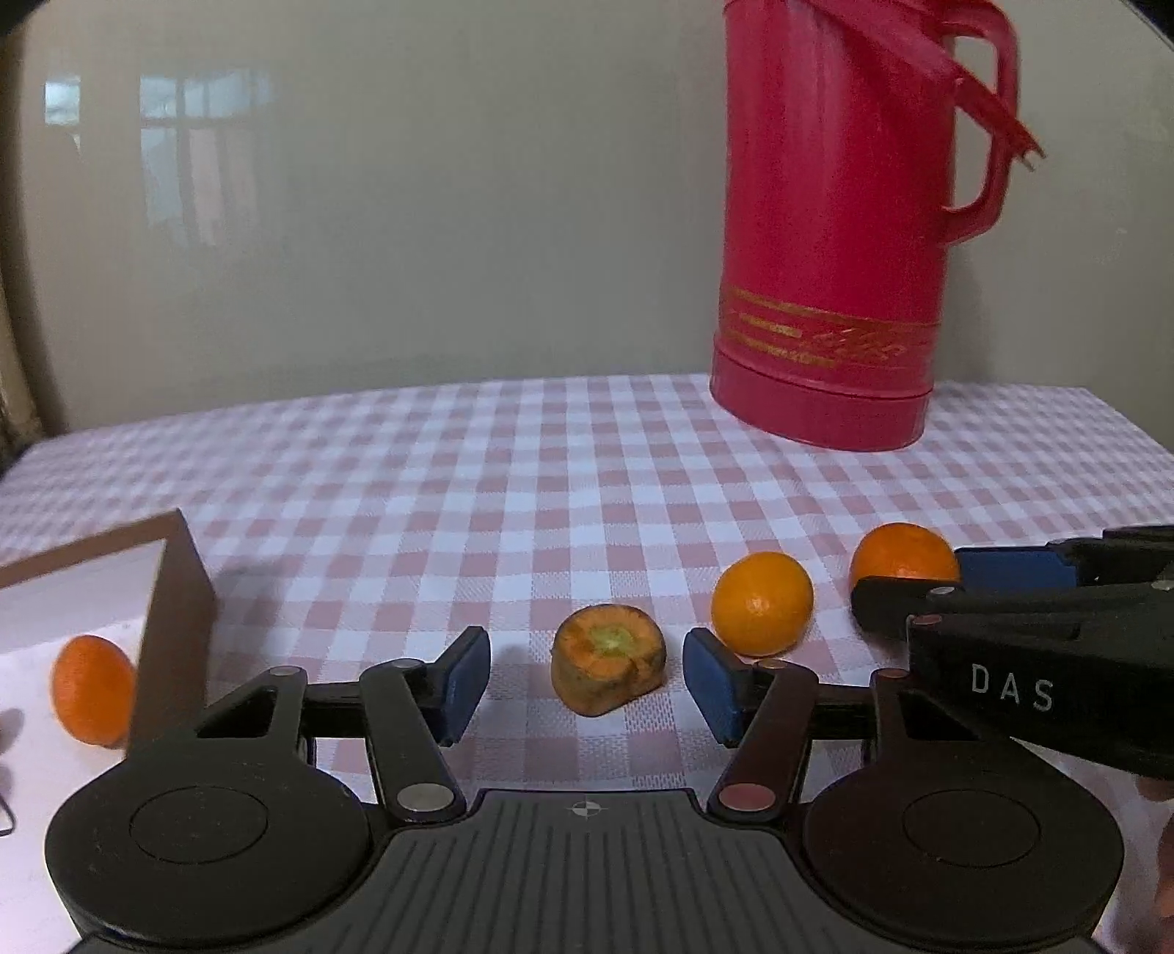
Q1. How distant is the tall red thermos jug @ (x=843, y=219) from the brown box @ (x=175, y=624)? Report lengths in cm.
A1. 34 cm

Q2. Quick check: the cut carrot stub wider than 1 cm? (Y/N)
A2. Y

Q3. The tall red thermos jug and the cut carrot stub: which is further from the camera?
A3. The tall red thermos jug

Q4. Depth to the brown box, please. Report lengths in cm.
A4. 14 cm

